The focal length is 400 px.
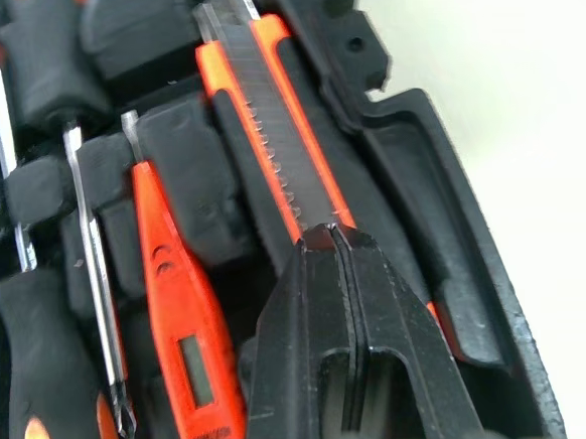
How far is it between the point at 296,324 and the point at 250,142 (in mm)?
59

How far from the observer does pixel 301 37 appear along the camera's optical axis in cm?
11.1

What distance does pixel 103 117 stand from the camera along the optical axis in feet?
0.410

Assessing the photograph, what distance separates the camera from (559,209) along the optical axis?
109 millimetres

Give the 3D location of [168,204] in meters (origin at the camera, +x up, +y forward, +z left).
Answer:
(0.004, 0.108, 0.034)

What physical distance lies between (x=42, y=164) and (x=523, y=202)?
0.456 feet

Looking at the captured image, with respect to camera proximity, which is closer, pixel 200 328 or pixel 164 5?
pixel 200 328

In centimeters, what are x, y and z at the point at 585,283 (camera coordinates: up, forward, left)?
(-1.7, 10.4, -7.8)

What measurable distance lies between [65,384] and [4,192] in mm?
60

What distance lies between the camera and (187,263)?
0.102 m

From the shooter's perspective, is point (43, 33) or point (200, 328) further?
point (43, 33)

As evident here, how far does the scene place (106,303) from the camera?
106 millimetres

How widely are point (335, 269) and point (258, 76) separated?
65 mm

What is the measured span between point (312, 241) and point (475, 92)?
0.245 ft

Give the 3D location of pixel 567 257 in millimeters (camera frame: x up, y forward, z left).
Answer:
(-10, 106, -75)

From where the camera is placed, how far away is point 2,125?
0.405 feet

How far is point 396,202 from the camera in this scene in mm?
100

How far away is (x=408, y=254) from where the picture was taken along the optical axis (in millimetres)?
96

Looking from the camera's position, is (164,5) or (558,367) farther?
(164,5)

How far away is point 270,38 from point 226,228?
0.057 metres

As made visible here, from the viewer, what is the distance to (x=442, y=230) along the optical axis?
9.4 cm
